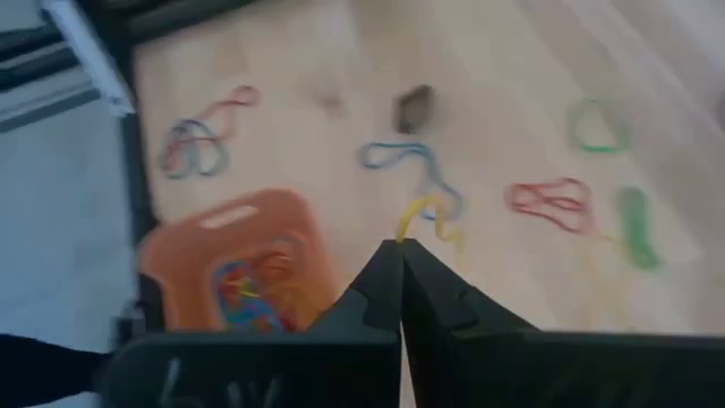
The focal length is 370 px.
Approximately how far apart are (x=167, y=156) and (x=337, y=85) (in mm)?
209

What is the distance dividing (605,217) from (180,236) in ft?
1.232

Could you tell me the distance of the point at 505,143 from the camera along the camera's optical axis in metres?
0.376

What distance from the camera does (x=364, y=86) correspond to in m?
0.421

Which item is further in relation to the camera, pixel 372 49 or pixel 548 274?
pixel 372 49

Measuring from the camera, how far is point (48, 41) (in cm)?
47.4

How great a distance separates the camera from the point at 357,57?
438 millimetres

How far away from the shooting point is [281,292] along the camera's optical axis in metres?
0.336

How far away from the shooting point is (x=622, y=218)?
33.5 centimetres

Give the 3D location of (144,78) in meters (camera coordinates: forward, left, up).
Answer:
(0.463, 0.273, 0.159)

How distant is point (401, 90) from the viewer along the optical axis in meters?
0.414

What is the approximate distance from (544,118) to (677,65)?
15.7 cm

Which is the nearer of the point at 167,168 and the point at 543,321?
the point at 543,321

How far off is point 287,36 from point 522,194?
337 mm

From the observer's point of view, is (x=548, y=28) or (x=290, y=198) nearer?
(x=290, y=198)

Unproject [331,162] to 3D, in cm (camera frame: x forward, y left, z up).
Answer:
(39.0, 3.1, 4.5)

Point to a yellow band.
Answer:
(428, 203)

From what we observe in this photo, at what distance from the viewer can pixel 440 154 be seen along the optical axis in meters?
0.379
